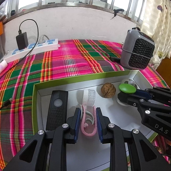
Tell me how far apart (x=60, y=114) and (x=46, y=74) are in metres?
0.12

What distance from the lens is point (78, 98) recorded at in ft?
0.47

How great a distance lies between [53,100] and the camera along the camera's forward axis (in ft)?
0.36

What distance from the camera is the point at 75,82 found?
0.465ft

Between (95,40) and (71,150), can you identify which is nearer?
(71,150)

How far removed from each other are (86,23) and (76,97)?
0.44 metres

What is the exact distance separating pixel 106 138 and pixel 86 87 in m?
0.11

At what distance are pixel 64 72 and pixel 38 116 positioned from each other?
0.396 ft

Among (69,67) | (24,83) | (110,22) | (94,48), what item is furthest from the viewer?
(110,22)

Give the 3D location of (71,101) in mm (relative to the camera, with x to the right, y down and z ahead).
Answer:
(-25, 27, 140)

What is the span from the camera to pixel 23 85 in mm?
151

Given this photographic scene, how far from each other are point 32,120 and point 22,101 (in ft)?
0.26

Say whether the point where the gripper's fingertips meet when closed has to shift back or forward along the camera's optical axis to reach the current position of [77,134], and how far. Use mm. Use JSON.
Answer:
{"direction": "back", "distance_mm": 55}

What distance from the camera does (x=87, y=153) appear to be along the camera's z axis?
0.09 meters

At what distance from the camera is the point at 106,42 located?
16.02 inches

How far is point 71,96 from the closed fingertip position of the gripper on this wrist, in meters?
0.04

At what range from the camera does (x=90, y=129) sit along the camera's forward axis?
0.10 m

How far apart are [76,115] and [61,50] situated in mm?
251

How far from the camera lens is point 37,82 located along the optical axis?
0.16m

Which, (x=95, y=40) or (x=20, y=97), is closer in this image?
(x=20, y=97)

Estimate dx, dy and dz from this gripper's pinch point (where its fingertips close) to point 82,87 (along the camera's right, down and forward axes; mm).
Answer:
(-8, -37, 28)

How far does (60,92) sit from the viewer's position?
123 mm

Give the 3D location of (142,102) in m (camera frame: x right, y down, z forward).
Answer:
(0.081, 0.023, 0.092)

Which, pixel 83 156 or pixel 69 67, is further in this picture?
pixel 69 67

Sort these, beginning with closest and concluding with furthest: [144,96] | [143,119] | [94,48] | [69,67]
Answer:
[143,119] → [144,96] → [69,67] → [94,48]

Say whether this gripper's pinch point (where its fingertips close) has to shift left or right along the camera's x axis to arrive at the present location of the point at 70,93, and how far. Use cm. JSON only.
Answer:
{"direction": "left", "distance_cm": 3.1}

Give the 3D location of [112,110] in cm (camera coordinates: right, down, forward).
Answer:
(4.9, 4.5, 13.7)
